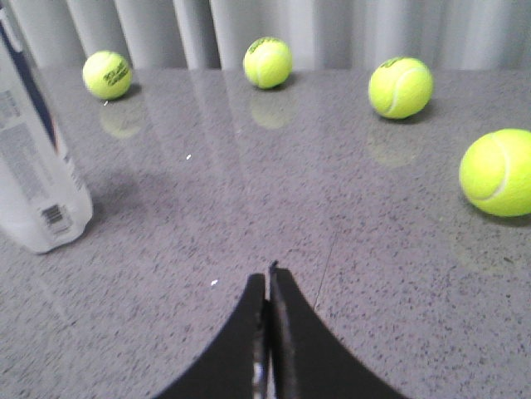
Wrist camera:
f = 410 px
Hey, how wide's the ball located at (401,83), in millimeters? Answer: 65 millimeters
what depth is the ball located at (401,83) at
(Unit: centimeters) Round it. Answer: 42 centimeters
